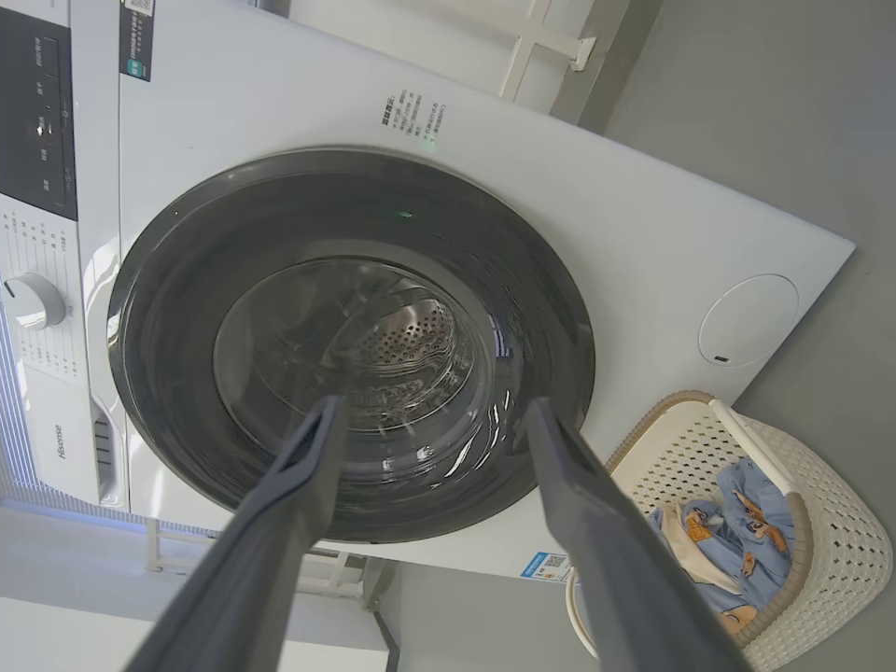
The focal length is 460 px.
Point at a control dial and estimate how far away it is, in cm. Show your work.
Location: (33, 300)
Edges: (23, 274), (43, 328)
Span in pixels = √((43 − 23)² + (328 − 274)²) = 58 px
True span ≈ 5.2 cm
Depth = focal length × true span ÷ span in pixels = 460 × 5.2 ÷ 58 = 41.2 cm
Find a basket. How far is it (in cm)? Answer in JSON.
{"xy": [692, 437], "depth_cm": 50.4}
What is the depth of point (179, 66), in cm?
33.8
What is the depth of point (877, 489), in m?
0.389
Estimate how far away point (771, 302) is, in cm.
46.4
